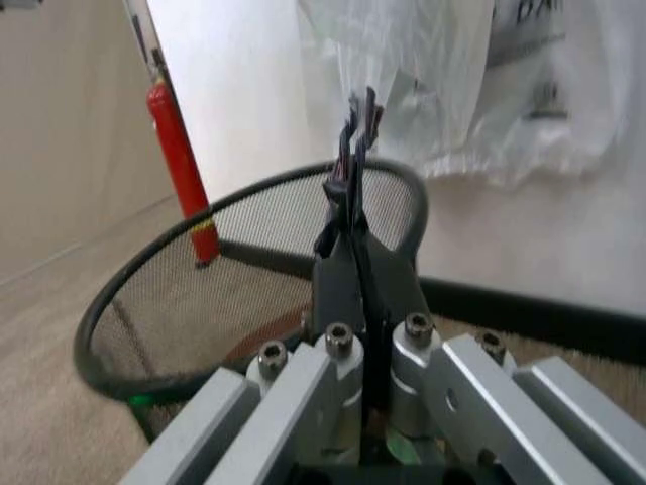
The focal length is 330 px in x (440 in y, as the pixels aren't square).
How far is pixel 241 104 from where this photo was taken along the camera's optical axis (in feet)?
2.54

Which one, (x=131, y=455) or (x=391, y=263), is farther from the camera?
(x=131, y=455)

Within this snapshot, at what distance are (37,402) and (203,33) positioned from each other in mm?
797

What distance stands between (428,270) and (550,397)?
47.8cm

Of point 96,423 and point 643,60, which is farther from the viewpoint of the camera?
point 96,423

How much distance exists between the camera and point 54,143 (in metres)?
1.70

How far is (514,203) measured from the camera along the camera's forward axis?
15.60 inches

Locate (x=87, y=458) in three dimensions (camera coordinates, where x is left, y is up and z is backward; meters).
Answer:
(0.439, -0.304, -0.617)

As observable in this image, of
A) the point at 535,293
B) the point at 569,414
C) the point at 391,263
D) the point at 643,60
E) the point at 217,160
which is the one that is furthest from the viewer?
the point at 217,160

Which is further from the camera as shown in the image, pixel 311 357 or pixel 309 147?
pixel 309 147

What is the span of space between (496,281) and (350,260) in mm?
404

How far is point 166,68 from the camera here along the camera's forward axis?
1.01m

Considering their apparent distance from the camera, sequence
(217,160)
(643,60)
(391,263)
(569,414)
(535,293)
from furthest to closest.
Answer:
1. (217,160)
2. (535,293)
3. (643,60)
4. (391,263)
5. (569,414)

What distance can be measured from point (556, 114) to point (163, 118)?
1.07 meters

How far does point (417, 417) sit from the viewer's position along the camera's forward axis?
9.0 cm

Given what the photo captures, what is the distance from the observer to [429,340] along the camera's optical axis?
8.9 centimetres

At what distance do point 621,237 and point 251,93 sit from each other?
0.66 metres

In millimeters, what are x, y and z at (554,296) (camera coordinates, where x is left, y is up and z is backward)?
(-294, -48, -403)

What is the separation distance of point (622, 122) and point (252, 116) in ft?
2.12

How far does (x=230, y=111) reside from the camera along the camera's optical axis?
82.1cm

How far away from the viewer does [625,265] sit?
348 mm

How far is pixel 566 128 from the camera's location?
32.9 centimetres

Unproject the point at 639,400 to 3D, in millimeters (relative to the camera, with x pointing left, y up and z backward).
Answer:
(-340, -124, -344)
